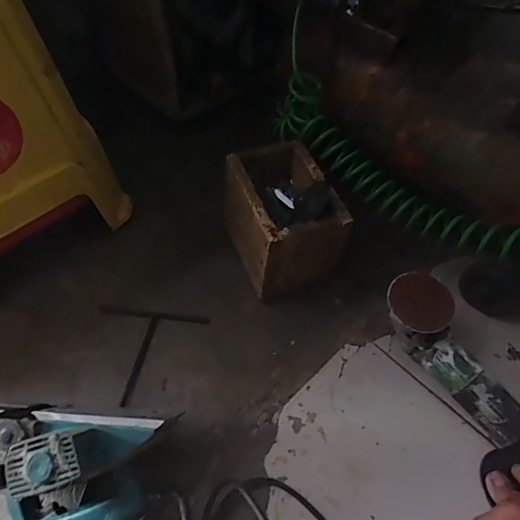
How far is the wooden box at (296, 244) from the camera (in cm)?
71.3
